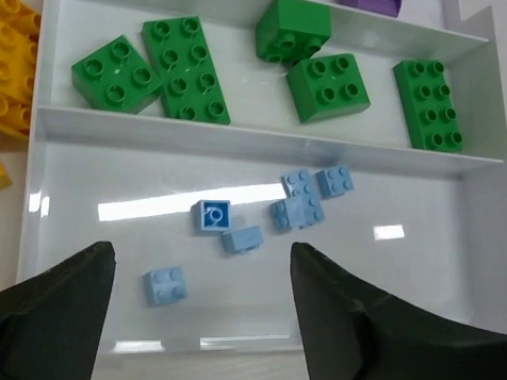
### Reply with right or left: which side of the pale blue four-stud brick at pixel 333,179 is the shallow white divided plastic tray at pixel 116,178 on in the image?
Left

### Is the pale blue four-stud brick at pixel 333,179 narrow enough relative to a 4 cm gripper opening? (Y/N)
Y

